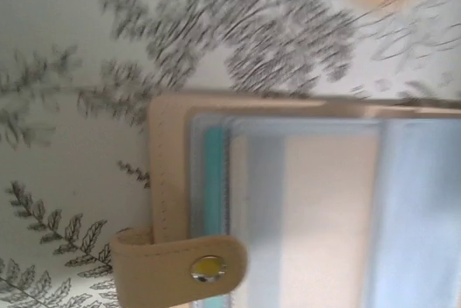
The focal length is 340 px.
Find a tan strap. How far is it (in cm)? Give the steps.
Location: (154, 278)
Endpoints: (113, 273), (246, 256)
Size in the image = sqrt((246 - 113)^2 + (273 - 256)^2) = 134 px
Real size ≈ 3.8 cm
Depth = focal length * real size / size in the image = 340 * 3.8 / 134 = 9.6 cm
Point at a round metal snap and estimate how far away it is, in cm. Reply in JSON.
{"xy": [208, 268], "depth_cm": 9.8}
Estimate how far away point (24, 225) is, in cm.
9.8
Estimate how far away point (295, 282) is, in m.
0.13
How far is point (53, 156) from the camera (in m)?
0.10
